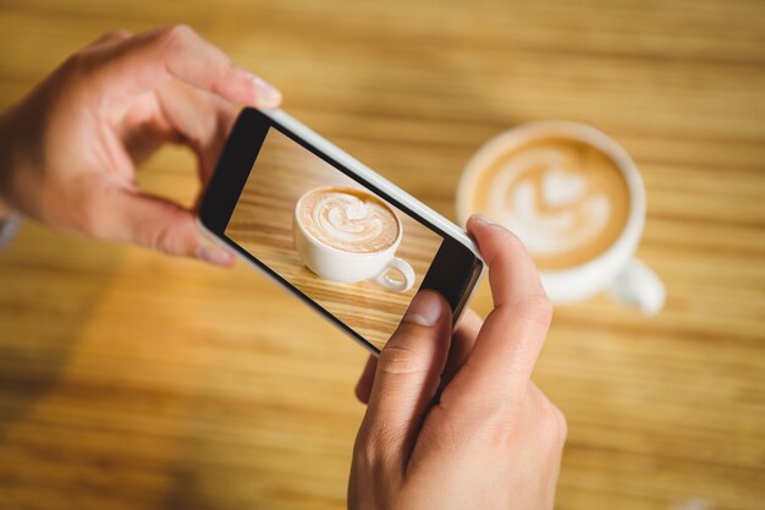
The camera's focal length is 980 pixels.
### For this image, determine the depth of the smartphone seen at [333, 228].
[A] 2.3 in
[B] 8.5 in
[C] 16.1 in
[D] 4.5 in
[C] 16.1 in

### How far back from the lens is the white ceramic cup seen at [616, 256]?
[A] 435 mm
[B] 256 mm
[A] 435 mm

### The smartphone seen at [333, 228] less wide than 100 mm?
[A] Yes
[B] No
[A] Yes

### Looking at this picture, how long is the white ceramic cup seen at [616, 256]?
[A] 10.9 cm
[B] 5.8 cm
[A] 10.9 cm

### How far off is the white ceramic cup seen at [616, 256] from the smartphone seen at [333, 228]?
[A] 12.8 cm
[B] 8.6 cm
[A] 12.8 cm

